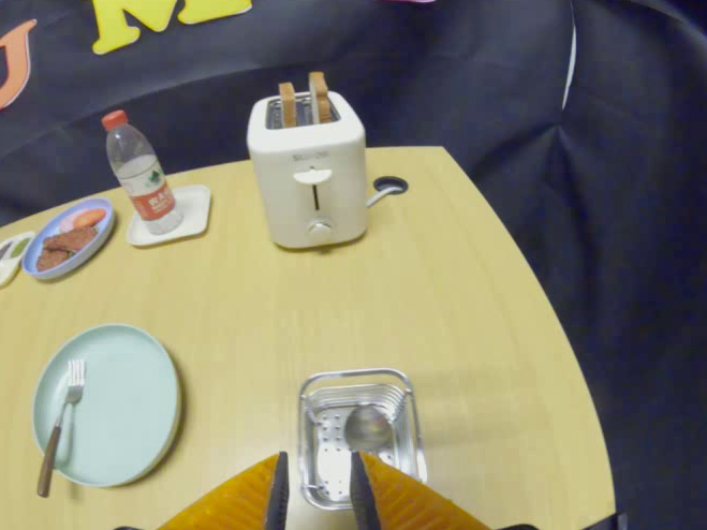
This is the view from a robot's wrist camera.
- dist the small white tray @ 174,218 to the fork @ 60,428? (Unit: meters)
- Roughly 0.379 meters
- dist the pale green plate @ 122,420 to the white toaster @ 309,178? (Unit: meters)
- Roughly 0.347 meters
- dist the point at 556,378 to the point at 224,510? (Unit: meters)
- Roughly 0.352 meters
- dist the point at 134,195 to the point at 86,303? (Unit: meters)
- Roughly 0.189 meters
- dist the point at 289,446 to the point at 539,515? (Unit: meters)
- Roughly 0.257 meters
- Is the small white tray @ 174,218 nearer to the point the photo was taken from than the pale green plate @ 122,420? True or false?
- False
